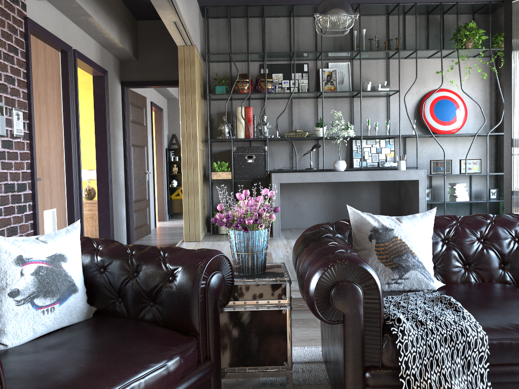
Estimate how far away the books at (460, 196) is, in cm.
674.4
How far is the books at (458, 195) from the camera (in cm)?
674.3
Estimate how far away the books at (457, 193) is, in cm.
675.0
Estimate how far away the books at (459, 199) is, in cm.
674.4
